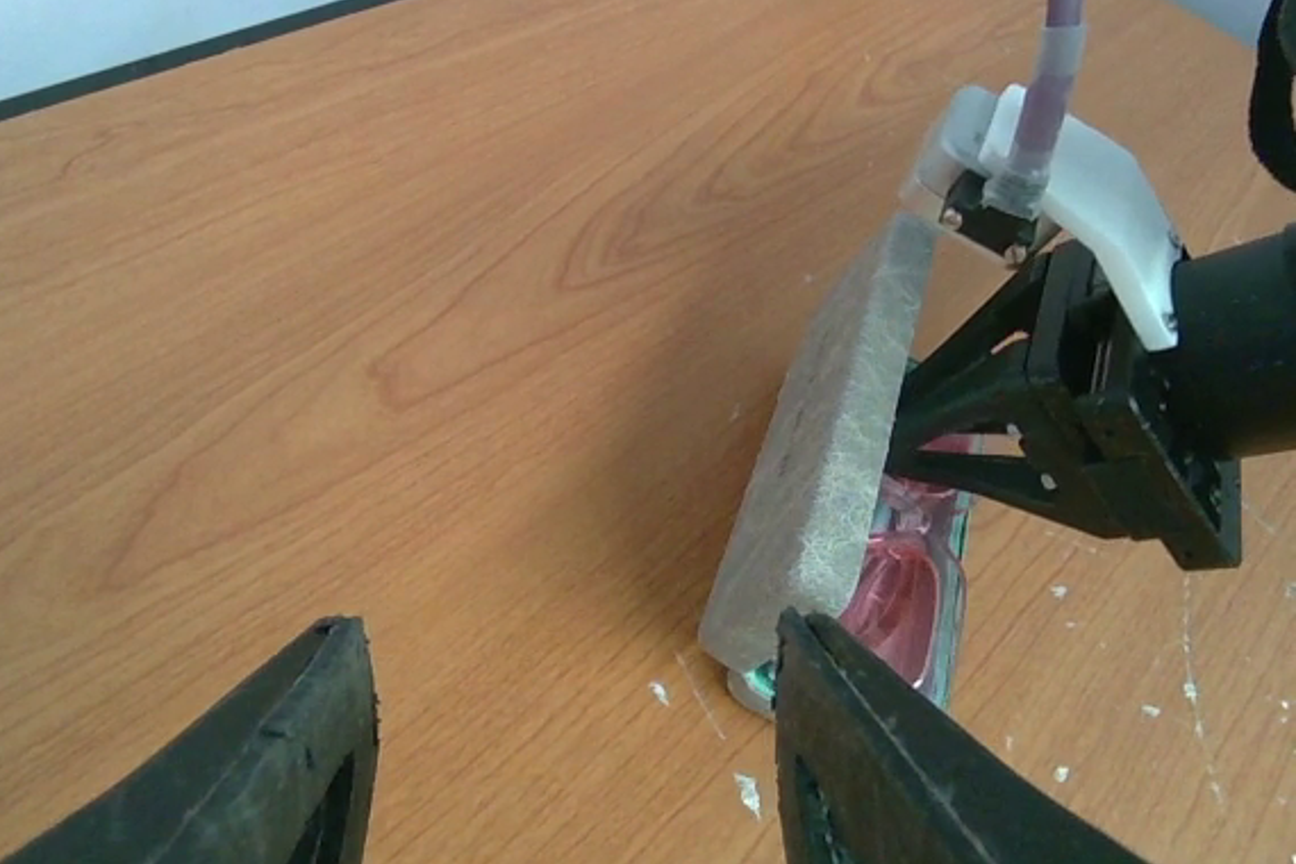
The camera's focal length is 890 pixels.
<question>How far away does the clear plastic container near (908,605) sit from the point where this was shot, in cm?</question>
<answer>27.6</answer>
